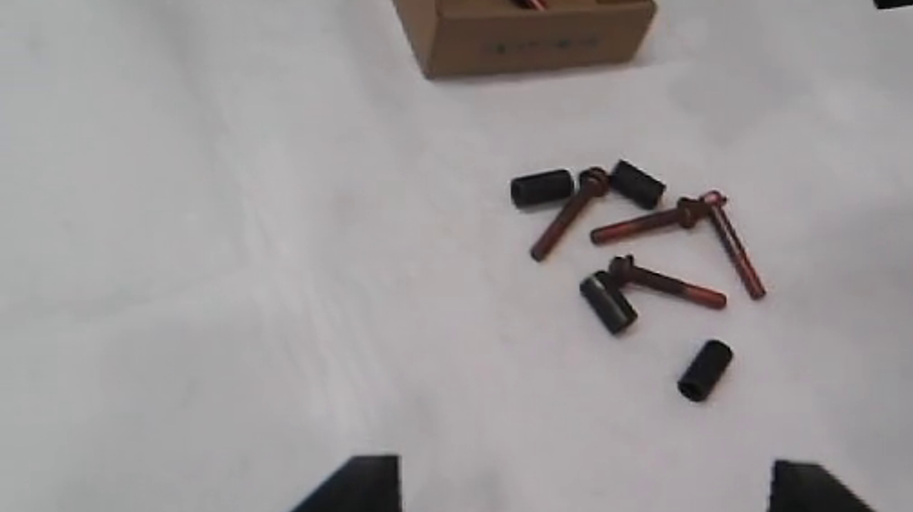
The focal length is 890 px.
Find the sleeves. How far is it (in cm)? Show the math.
Position in the image: (705, 369)
Edges: (687, 398), (724, 343)
Size in the image = √((724 - 687)² + (398 - 343)²) = 66 px
Actual size ≈ 3.7 cm
Distance = focal length · actual size / size in the image = 890 · 3.7 / 66 = 49.9 cm
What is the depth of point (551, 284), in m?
0.488
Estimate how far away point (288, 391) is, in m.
0.414
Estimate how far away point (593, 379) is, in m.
0.466
